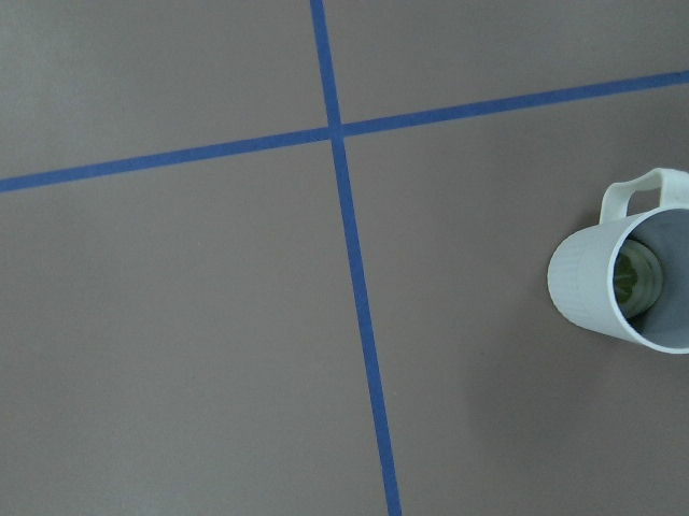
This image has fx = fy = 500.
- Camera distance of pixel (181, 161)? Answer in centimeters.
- Roughly 39 cm
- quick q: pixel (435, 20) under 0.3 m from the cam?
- No
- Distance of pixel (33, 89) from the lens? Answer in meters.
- Roughly 0.39 m
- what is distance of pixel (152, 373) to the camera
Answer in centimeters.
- Roughly 38 cm
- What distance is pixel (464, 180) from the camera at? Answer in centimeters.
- Roughly 38 cm
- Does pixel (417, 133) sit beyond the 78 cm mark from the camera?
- No
